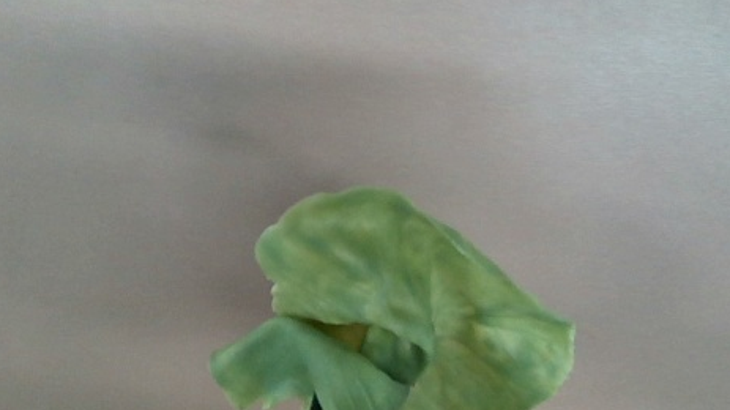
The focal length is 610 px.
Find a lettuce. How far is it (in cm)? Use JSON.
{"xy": [402, 327], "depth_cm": 14.5}
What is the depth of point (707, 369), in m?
0.27
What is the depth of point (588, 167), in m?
0.25
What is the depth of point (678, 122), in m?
0.25
